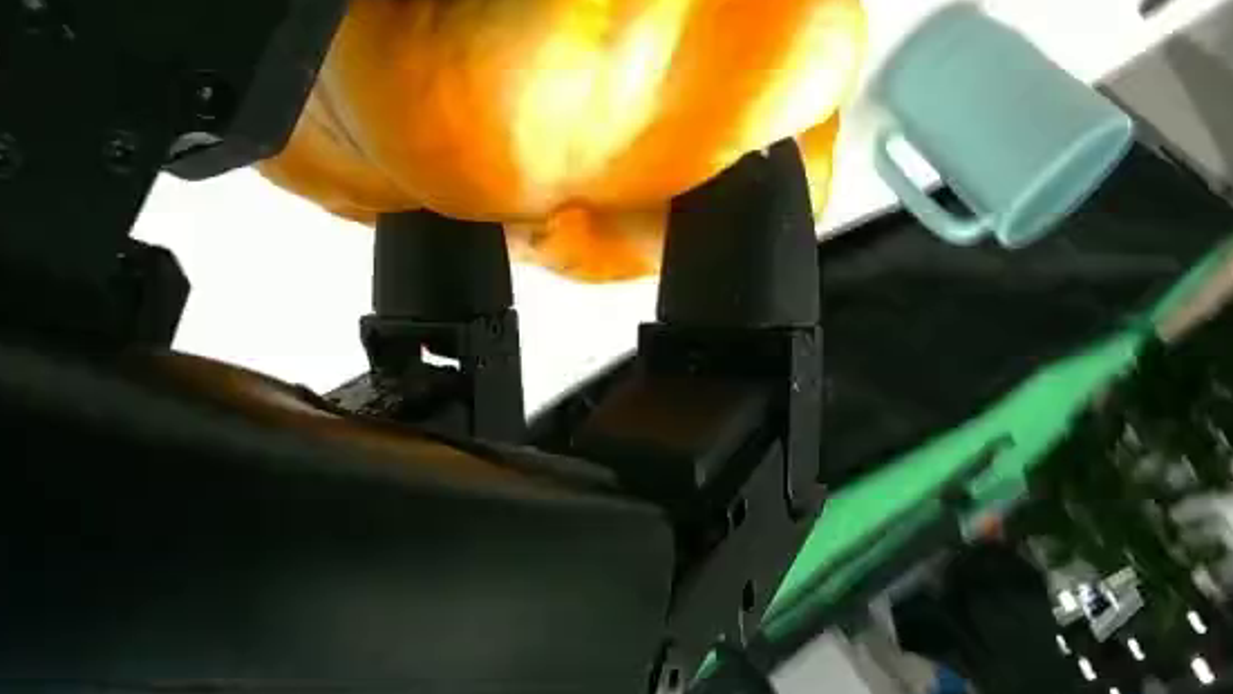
How far is the cup at 1014,133 from where the picture was taken (cm)?
38.8 centimeters
Give your best guess for how wide the cup at 1014,133 is. [cm]
12.2 centimeters
